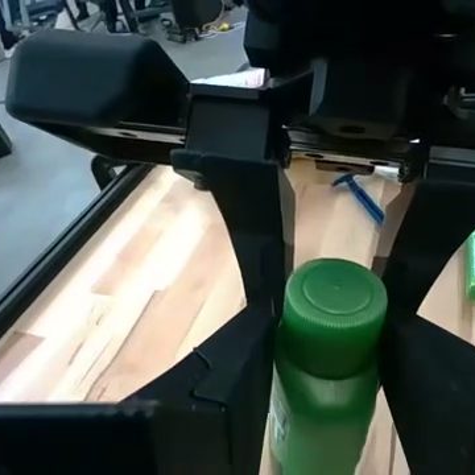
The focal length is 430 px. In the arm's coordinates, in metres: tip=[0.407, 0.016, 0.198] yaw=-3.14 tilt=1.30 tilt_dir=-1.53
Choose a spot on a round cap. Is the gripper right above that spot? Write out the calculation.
Round cap: pixel (331, 306)
Spot straight below the gripper: (324, 315)
Gap right in the image ≈ 0.002 m
Gap up in the image ≈ -0.011 m, after correcting for the viewing angle (in raw pixels, the point is above the landing spot)
Image right, in the arm's axes = (cos(yaw), sin(yaw)) = (cos(-3.14), sin(-3.14)) = (-1.000, -0.002)
Image up, in the arm's axes = (-sin(yaw), cos(yaw)) = (0.002, -1.000)
Move = gap right * image right + gap up * image up = 0.002 * (-1.000, -0.002) + (-0.011) * (0.002, -1.000) = (-0.002, 0.011) m
Target = tip + move = (0.407, 0.016) + (-0.002, 0.011) = (0.405, 0.027) m
Distance to move = sqrt((-0.002)^2 + 0.011^2) = 0.011 m
Lined up (within 0.02 m)? 0.011 < 0.02, so yes
